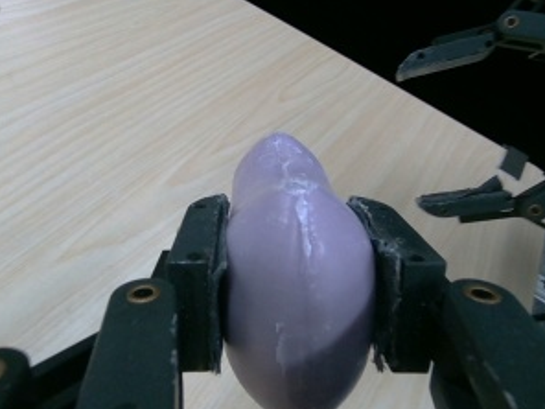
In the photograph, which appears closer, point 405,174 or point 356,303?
point 356,303

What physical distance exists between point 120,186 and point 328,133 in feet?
0.621

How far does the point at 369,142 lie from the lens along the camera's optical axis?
371mm

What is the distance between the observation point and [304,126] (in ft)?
1.187

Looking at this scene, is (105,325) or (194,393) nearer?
(105,325)

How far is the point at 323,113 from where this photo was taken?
0.381 metres

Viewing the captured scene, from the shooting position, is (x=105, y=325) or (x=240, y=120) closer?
(x=105, y=325)

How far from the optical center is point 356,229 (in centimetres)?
8.3

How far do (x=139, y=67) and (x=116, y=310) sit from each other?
1.102 ft

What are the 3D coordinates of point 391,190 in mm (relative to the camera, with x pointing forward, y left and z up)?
(337, -98, 12)

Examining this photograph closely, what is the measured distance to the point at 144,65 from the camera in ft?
1.177

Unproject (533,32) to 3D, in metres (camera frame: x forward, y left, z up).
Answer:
(0.165, -0.106, 0.070)

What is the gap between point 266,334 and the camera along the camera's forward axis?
0.072 m

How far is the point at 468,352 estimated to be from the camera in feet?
0.197

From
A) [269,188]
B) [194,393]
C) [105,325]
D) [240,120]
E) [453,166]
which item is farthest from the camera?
[453,166]

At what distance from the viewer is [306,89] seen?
40.0 centimetres

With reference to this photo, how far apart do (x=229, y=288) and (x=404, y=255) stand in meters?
0.034

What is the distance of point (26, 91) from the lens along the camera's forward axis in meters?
0.301

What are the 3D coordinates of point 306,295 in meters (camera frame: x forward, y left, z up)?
(0.071, -0.006, -0.016)

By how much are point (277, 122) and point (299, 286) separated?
297mm

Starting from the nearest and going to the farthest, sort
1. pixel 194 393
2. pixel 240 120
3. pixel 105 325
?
pixel 105 325 < pixel 194 393 < pixel 240 120

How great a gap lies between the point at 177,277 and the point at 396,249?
0.138 feet
